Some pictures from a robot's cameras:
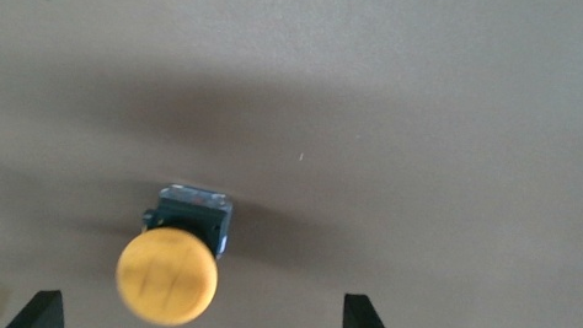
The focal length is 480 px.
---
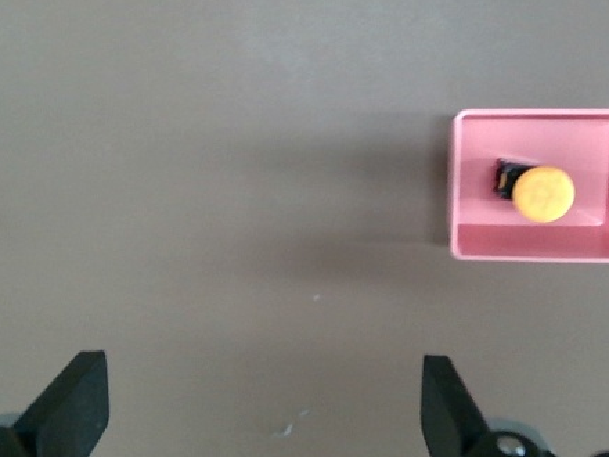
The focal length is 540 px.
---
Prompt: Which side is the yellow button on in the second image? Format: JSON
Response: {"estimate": "right"}

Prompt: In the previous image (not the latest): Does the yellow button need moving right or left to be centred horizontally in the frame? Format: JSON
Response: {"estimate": "right"}

